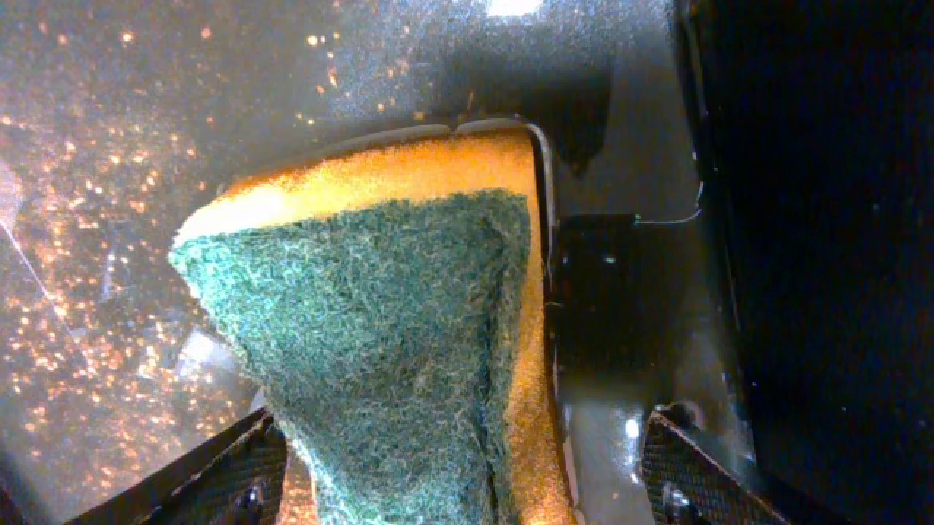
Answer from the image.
Determine whether the sponge at pixel (358,263) is within 2.4 centimetres of the end-effector fingertips. Return a boolean.
False
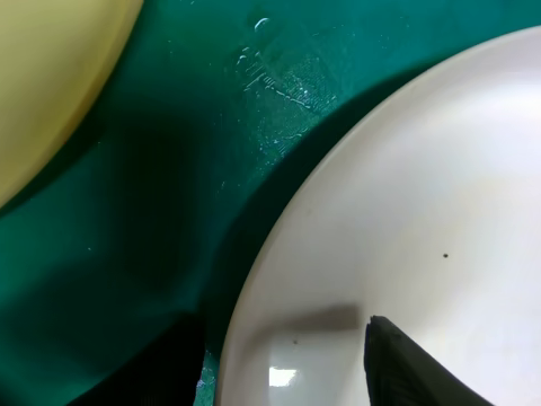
Determine whether the smudged white plate at pixel (459,229) is within 8 centimetres of the end-effector fingertips. Return a boolean.
True
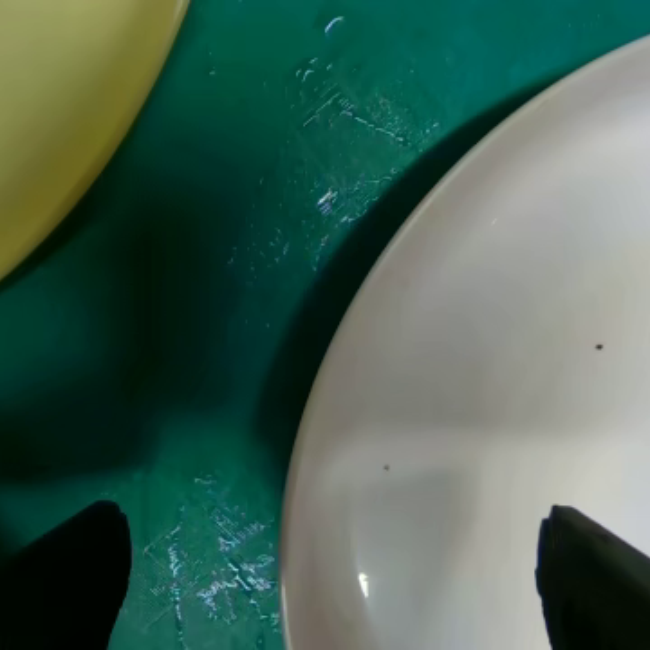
Determine whether the smudged white plate at pixel (623,325) is within 9 centimetres of the end-effector fingertips. Return a boolean.
True
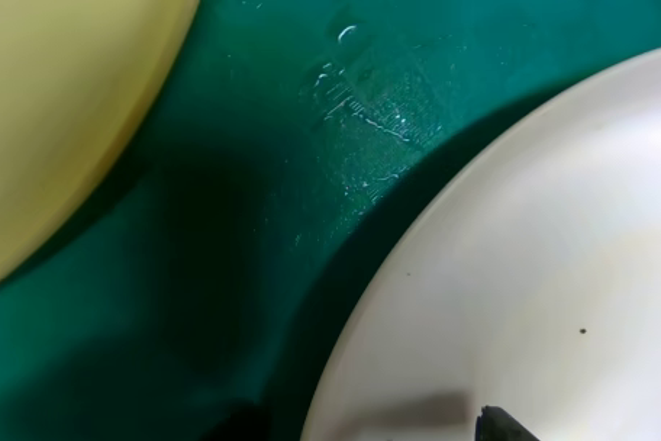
Determine whether the smudged white plate at pixel (628,227) is within 17 centimetres of the end-effector fingertips. Return a boolean.
True
